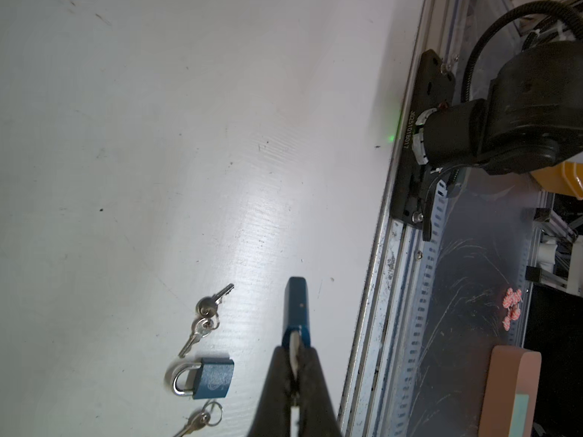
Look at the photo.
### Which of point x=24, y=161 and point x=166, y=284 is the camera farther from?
point x=166, y=284

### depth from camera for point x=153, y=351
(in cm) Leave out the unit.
17.1

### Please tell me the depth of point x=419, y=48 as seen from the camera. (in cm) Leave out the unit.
30.0

